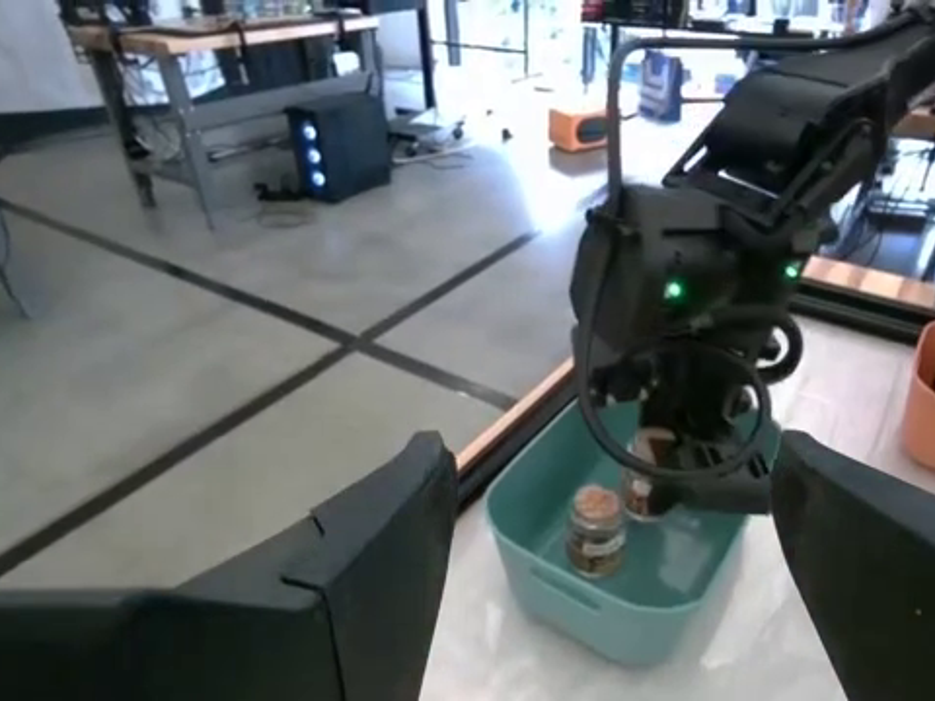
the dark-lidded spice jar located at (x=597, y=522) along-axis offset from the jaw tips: 24.7 centimeters.
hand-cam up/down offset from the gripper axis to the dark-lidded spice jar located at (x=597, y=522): Down: 18.3 centimeters.
